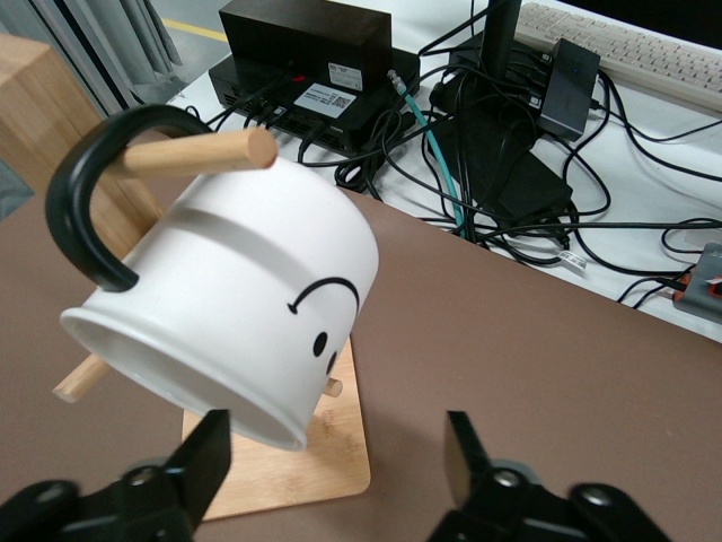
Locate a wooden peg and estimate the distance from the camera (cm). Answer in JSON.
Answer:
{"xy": [197, 151], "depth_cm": 11.2}

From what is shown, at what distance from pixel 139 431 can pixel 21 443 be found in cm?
10.9

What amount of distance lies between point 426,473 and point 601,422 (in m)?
0.160

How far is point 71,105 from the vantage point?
0.431 ft

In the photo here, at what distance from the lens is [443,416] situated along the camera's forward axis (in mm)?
390

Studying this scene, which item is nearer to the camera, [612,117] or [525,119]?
[525,119]

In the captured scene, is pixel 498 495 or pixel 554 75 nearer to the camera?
pixel 498 495

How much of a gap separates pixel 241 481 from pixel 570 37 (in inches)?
29.72

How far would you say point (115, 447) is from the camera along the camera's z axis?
1.288 ft

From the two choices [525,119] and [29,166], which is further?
[525,119]

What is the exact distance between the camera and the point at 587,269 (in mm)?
477

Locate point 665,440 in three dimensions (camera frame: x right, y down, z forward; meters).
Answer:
(0.255, 0.140, 0.367)

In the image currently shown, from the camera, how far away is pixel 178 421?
1.322 feet

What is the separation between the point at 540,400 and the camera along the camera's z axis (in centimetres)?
39.2

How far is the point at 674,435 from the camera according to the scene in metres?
0.369

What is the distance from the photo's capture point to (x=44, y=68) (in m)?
0.122

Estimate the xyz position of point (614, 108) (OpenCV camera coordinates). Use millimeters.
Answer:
(353, -236, 612)

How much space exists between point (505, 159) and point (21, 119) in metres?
0.490
